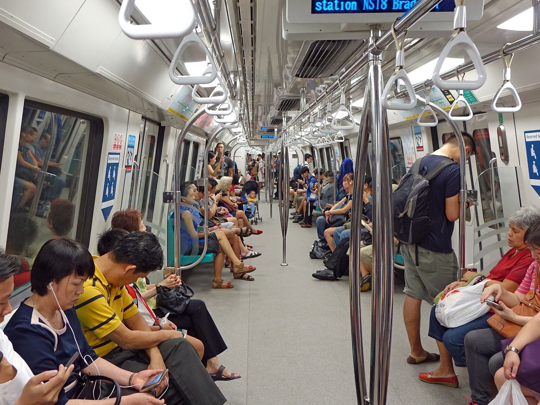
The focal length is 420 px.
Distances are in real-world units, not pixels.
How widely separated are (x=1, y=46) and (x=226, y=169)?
509 inches

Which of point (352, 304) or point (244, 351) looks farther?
point (244, 351)

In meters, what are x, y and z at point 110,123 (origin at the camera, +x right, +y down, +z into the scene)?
(-1.69, -0.83, 4.33)

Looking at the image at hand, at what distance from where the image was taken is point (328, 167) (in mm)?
14792

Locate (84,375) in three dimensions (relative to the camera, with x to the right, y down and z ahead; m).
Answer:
(-0.89, 0.83, 2.02)

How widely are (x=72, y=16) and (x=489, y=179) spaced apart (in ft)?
13.9

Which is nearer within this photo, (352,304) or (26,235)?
(352,304)

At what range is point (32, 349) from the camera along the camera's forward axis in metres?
1.75

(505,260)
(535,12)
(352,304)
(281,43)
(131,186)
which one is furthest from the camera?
(131,186)

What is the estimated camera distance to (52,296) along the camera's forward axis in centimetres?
185

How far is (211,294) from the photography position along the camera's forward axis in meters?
5.55

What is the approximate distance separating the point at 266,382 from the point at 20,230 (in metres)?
2.29

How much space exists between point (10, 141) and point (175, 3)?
4.75 ft

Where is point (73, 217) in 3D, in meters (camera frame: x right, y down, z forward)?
(-2.00, 0.16, 4.18)

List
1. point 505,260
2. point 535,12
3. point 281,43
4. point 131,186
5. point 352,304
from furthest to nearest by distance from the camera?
point 131,186 > point 281,43 > point 505,260 > point 535,12 > point 352,304

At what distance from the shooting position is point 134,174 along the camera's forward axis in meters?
4.81

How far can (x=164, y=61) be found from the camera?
4309 millimetres

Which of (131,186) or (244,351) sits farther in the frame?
(131,186)

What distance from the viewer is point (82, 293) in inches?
82.5

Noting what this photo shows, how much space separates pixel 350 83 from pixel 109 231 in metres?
3.92

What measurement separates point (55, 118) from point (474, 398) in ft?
12.6

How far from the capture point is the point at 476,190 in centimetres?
340

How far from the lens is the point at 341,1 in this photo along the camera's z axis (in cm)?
210
